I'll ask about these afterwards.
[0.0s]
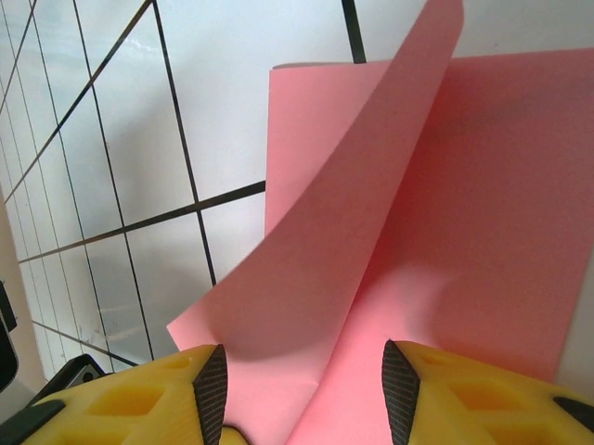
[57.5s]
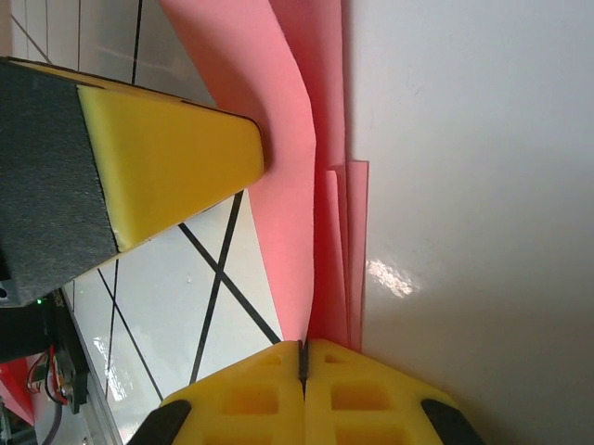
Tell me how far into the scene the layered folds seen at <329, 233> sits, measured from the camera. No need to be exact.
About 0.09 meters from the camera.
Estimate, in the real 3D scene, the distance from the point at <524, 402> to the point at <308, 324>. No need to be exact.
roughly 0.05 meters
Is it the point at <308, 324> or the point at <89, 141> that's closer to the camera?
The point at <89, 141>, by the look of it.
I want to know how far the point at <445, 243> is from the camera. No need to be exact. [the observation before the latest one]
0.09 meters, roughly.
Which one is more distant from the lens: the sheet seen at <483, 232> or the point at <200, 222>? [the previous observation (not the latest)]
The point at <200, 222> is farther.
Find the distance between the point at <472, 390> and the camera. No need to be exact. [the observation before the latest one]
The depth is 0.07 meters.
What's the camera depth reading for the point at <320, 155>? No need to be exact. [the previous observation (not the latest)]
That's 0.11 meters.
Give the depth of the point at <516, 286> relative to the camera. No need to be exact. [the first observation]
Roughly 0.08 meters from the viewpoint.
